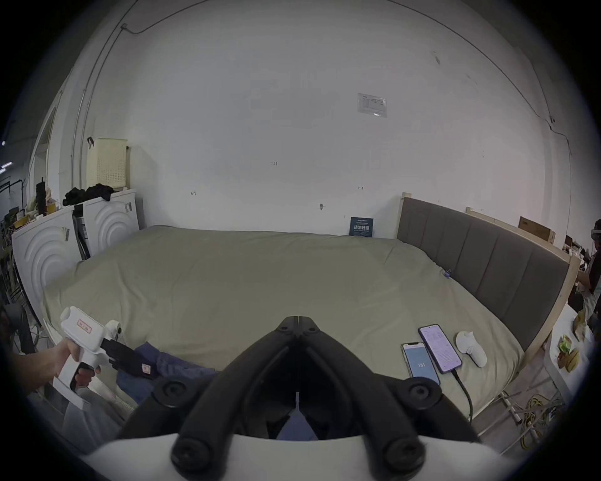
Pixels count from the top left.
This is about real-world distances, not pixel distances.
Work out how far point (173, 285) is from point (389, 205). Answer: approx 138.8 cm
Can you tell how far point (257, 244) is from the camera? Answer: 96.5 cm or so.
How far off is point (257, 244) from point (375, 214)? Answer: approx 87.3 cm
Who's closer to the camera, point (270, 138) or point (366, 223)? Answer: point (270, 138)
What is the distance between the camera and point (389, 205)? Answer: About 121.6 cm.
